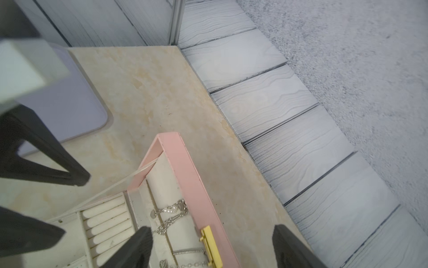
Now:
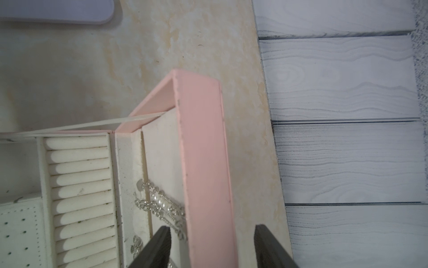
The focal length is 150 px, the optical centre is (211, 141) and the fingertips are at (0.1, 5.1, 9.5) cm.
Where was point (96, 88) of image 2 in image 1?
[104, 170]
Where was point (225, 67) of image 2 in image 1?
[192, 120]
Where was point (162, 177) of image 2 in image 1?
[167, 198]
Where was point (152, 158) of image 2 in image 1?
[157, 192]
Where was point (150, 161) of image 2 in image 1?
[156, 195]
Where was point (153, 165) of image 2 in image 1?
[159, 196]
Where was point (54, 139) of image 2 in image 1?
[88, 210]
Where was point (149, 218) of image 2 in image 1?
[167, 239]
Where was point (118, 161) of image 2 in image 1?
[134, 210]
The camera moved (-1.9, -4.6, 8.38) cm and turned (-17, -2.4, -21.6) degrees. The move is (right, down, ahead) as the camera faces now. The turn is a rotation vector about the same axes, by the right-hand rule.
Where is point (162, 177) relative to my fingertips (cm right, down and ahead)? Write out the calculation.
In image 1: (167, 198)
Lens distortion: small
Without the rotation = (167, 198) rotated by (17, 2.4, 21.6) degrees = (167, 134)
Shift in y = 134 − 177 = -43 px
Pixels from centre = 134 − 141 = -7 px
Depth = (focal length × move down − pixels from centre × move ahead) ÷ shift = (150 × (-4.6) − (-7) × 8.38) ÷ (-43) = (-690 − (-58.66)) ÷ (-43) = -631.34 ÷ (-43) = 14.7 cm
Right of the camera ≈ -4.9 cm
Down from the camera ≈ 3.2 cm
Offset = (right, down, depth) − fingertips = (-4.9, 3.2, 14.7) − (0.1, 5.1, 9.5) = (-5.0, -1.9, 5.2) cm
Would closing now pinch that exact spot? no
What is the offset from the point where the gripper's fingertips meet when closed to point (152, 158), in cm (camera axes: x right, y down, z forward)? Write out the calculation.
In image 1: (157, 192)
Lens distortion: small, but non-square pixels can throw off triangulation
Estimated depth ≈ 15.2 cm
Right of the camera ≈ -6.1 cm
Down from the camera ≈ 1.6 cm
Offset = (right, down, depth) − fingertips = (-6.1, 1.6, 15.2) − (0.1, 5.1, 9.5) = (-6.2, -3.5, 5.7) cm
Would closing now pinch that exact spot? no
